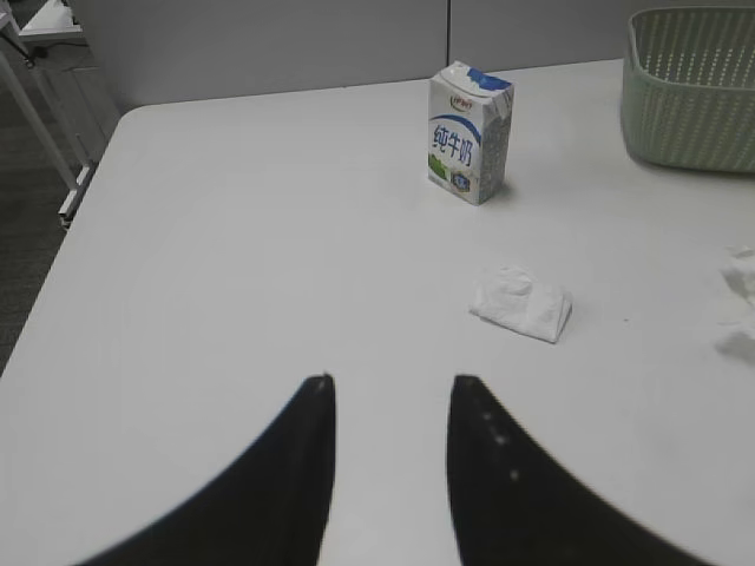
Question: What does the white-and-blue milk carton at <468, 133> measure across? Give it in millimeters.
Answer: Just about 67 mm.

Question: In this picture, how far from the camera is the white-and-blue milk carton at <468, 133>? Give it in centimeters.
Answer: Approximately 46.4 cm.

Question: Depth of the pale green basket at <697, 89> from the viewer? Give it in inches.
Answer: Around 17.9 in.

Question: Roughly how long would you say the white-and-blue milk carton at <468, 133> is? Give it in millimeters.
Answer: Estimated 109 mm.

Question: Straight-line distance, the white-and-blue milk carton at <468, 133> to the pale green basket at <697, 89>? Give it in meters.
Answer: approx 0.178 m

